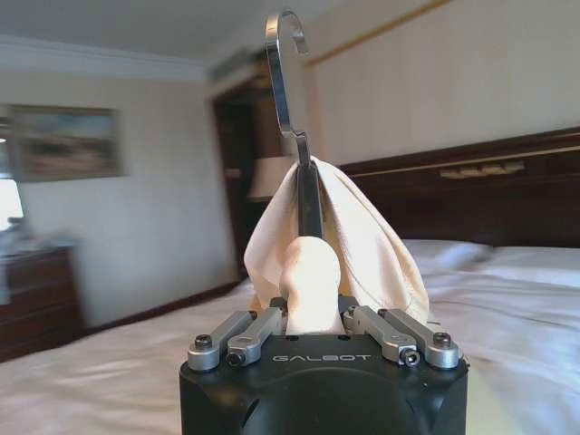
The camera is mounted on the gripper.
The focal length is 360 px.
the spot at pixel (381, 141) vs the spot at pixel (204, 199) nearer camera: the spot at pixel (381, 141)
the spot at pixel (421, 63)/the spot at pixel (101, 175) closer to camera: the spot at pixel (421, 63)
farther one between the spot at pixel (190, 300) and the spot at pixel (53, 374): the spot at pixel (190, 300)
depth of the spot at pixel (390, 202): 2.29 meters
the spot at pixel (190, 300) ↔ the spot at pixel (390, 202) distance: 2.40 meters
true distance the spot at pixel (101, 175) to the spot at pixel (381, 141): 2.45 meters
